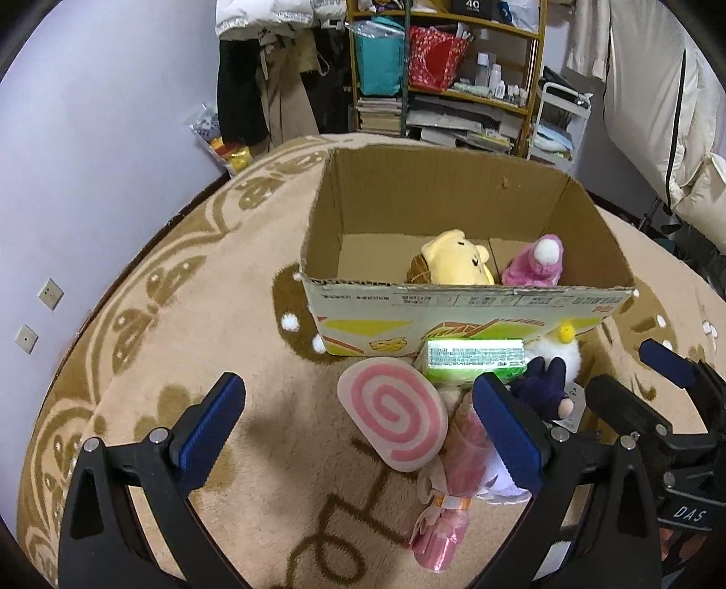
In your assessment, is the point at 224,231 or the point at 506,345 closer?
the point at 506,345

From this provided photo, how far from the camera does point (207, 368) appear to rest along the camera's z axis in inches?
8.77

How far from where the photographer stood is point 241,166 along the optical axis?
0.996 m

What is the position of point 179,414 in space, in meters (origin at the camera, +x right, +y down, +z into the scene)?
(-0.159, 0.106, 0.196)

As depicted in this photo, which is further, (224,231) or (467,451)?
(224,231)

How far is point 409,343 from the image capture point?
199 millimetres

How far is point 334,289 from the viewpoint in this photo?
0.462 ft

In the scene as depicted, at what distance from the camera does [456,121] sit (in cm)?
88.6

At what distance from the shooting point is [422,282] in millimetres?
228

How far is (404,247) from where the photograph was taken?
0.941 feet

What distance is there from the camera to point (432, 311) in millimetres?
156

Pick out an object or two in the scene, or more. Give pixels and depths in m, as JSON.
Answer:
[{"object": "cardboard box", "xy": [454, 317], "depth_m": 0.163}, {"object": "rug", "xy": [182, 363], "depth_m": 0.225}, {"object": "pink swirl cushion", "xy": [394, 419], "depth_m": 0.154}]

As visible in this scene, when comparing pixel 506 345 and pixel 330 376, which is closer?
pixel 506 345

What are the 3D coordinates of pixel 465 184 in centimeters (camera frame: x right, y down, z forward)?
(10.0, -10.5, 23.5)

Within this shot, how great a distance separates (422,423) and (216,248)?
296 millimetres

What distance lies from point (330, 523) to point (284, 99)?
1.190 metres

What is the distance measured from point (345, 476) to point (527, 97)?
1.182m

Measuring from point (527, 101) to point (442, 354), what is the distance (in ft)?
3.512
